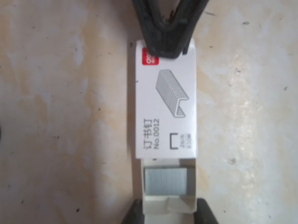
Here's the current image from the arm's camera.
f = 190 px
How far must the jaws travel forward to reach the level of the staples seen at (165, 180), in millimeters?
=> Around 5 mm
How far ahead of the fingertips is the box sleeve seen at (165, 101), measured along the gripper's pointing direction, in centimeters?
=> Around 1.8 cm
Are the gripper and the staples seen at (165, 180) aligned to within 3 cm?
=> Yes
